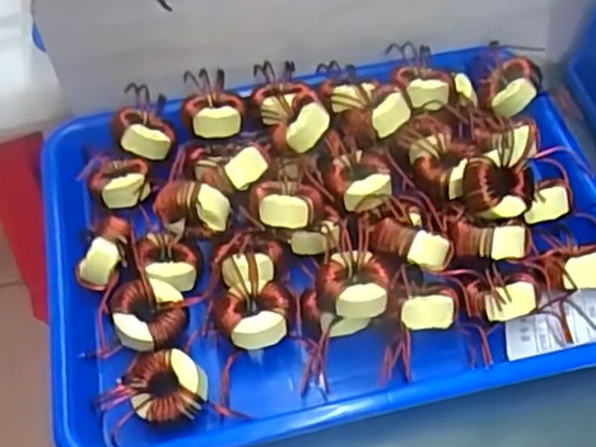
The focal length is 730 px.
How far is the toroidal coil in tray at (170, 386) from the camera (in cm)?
38.6
